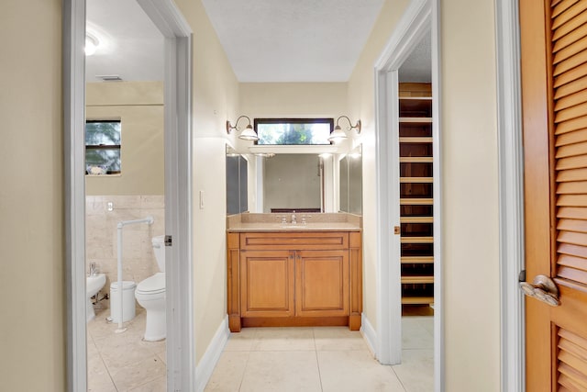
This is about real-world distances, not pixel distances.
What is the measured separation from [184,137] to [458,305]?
1.58 meters

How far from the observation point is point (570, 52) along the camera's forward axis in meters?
0.71

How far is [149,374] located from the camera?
6.61ft

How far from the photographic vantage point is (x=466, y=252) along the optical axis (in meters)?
1.09

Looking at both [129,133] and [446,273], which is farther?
[129,133]

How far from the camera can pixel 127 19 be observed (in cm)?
208

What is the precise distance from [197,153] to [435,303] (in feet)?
5.13

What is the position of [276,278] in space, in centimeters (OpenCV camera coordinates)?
(-16, 76, 270)

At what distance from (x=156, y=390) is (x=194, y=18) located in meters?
2.35

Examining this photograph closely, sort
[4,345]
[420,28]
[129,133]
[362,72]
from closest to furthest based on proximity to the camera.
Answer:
[4,345]
[420,28]
[362,72]
[129,133]

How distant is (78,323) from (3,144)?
50cm

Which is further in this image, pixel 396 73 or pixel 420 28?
pixel 396 73

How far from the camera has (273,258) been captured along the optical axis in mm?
2701

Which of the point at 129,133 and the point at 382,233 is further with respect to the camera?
the point at 129,133

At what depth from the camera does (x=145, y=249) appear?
3.09 meters

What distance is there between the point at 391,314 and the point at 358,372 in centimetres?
45

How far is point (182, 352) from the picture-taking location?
1.65 metres

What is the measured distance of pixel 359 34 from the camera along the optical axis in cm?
239

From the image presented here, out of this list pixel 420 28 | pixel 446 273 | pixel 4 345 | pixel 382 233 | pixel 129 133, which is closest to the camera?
pixel 4 345

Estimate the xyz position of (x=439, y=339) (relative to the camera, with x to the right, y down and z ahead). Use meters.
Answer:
(0.62, 0.60, 1.24)

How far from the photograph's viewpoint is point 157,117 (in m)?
3.16

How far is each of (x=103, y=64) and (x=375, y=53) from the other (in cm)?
252

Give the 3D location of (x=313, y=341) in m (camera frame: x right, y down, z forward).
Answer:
(0.17, 1.22, 2.48)
